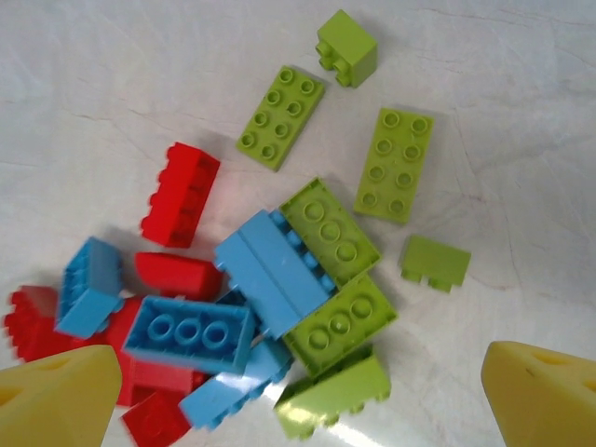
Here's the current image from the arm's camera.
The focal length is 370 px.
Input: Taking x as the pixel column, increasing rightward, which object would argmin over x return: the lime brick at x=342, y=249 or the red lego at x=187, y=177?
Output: the red lego
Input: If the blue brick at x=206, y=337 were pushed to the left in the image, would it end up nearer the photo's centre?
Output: no
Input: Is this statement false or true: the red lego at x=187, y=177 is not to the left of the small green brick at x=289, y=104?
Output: false
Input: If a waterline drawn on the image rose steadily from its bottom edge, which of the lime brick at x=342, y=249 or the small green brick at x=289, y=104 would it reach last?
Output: the small green brick
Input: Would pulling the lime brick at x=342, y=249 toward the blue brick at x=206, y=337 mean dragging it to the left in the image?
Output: yes
